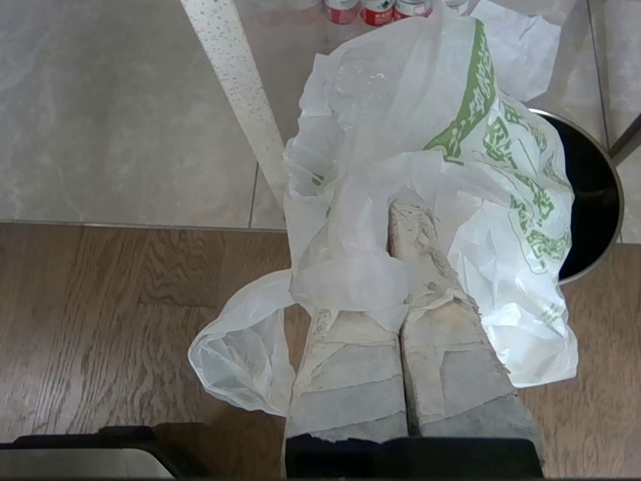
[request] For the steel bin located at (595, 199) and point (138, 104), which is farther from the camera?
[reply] point (138, 104)
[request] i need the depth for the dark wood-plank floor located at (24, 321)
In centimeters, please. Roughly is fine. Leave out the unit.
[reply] 79
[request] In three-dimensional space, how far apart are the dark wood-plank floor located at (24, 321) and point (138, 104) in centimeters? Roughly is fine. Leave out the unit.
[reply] 43
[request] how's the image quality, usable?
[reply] Usable: the lighting is even and fairly dim, and the picture is a bit soft but the main items are easy to make out.
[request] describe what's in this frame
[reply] A gripper with worn, tape-wrapped fingers is at a white plastic bag with green print, next to a round dark-mouthed bin, over a floor that is part wood and part grey tile.
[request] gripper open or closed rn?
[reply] It looks closed or nearly closed, with the two taped fingers close together and bunched-up plastic at their tips.
